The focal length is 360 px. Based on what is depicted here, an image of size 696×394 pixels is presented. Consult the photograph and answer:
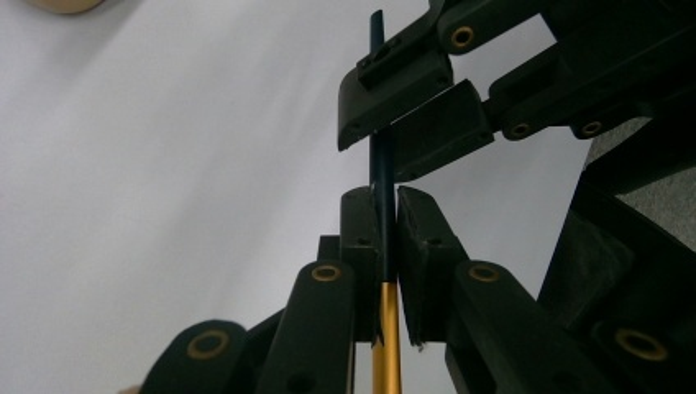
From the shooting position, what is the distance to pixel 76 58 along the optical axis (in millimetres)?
191

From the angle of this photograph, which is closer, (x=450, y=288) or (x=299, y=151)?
(x=450, y=288)

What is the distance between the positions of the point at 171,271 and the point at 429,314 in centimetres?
14.4

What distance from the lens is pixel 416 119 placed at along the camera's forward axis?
0.119m

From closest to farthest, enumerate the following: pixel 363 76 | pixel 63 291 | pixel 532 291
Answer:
pixel 363 76, pixel 63 291, pixel 532 291

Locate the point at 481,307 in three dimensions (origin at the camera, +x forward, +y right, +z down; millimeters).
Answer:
(61, 23, 19)

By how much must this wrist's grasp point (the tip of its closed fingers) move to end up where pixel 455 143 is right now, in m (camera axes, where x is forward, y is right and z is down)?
(0.006, 0.026, -0.025)

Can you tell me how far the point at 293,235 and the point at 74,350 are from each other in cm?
11.3

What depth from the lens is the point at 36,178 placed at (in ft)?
0.578

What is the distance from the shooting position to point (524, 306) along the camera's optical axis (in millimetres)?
61

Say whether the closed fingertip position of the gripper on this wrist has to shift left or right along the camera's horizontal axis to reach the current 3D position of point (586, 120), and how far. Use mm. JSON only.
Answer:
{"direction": "right", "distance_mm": 65}

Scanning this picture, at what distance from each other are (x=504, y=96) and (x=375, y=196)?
0.200ft

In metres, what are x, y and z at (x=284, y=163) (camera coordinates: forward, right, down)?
(0.193, -0.034, -0.018)

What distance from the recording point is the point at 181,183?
0.605 feet

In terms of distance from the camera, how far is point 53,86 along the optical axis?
186 millimetres

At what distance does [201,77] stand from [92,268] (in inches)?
4.41

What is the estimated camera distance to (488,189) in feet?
0.669

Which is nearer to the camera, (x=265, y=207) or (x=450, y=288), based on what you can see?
(x=450, y=288)

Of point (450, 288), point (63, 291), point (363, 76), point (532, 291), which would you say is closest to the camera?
point (450, 288)

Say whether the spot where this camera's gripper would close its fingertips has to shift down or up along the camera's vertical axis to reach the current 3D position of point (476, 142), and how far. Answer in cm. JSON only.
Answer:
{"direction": "up", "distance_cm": 2.6}

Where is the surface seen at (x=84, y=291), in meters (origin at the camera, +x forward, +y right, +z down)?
(0.169, -0.126, 0.045)

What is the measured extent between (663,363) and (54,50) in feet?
0.877

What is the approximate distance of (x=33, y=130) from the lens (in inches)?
7.11

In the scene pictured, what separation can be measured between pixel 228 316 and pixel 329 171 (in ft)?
0.293

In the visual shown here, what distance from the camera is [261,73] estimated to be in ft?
0.661

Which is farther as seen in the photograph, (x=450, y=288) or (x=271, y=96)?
(x=271, y=96)

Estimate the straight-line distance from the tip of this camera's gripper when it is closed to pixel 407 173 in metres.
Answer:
0.022
